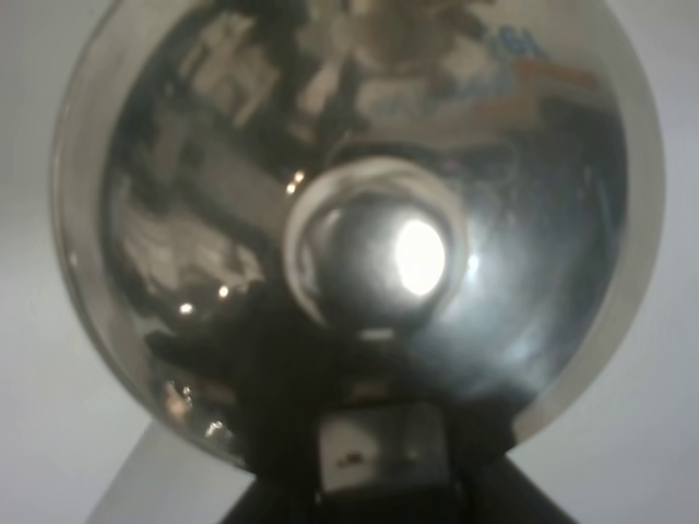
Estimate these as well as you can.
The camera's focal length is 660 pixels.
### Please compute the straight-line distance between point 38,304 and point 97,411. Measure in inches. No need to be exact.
4 inches

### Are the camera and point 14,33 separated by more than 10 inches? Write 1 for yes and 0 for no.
0

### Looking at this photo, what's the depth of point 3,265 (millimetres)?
221 millimetres

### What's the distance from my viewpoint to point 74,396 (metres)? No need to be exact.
0.31 metres

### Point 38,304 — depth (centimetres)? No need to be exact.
25 centimetres

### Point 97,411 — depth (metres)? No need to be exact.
0.33 metres

